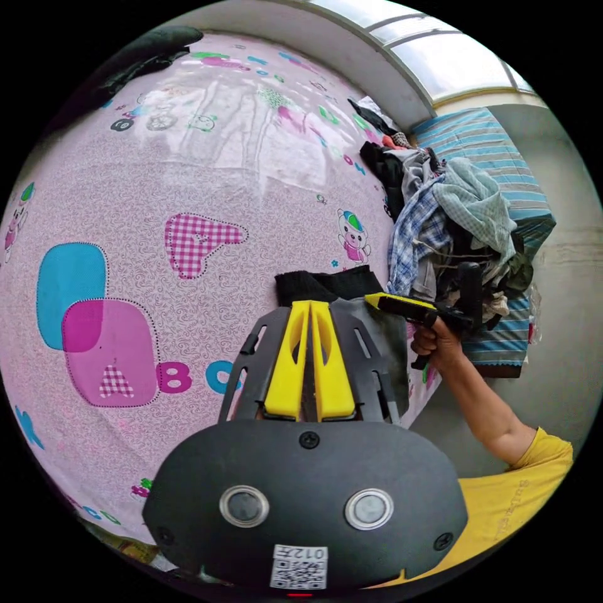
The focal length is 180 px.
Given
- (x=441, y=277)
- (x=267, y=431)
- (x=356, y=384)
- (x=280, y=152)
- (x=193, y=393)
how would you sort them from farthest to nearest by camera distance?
(x=441, y=277), (x=280, y=152), (x=193, y=393), (x=356, y=384), (x=267, y=431)

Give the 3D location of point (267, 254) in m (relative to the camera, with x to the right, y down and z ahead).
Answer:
(-0.060, -0.085, 0.278)

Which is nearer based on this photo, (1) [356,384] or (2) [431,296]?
(1) [356,384]

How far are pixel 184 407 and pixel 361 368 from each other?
0.255m

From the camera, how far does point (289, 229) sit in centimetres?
30.9

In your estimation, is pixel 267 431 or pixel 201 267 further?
pixel 201 267

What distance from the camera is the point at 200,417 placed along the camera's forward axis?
0.662ft

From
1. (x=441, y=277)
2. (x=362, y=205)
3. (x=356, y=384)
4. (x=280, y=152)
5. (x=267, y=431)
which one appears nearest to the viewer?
(x=267, y=431)

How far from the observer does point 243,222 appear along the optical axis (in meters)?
0.257

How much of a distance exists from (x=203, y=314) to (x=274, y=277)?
12.4 cm

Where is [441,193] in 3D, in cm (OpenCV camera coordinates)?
(49.1, -40.4, 43.3)

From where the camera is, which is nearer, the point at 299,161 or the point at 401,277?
the point at 299,161

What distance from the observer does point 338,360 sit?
8.1 centimetres

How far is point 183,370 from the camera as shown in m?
0.198

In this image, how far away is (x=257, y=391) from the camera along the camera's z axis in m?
0.067

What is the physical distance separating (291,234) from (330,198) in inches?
6.96

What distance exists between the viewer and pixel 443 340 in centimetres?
23.2

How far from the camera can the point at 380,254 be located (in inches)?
19.69

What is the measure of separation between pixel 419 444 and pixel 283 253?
301mm

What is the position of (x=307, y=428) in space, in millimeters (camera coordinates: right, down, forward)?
(1, 40, 50)

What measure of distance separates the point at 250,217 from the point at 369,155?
63.0 cm

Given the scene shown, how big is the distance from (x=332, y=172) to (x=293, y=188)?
183 mm

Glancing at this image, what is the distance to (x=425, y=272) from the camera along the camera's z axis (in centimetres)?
55.4
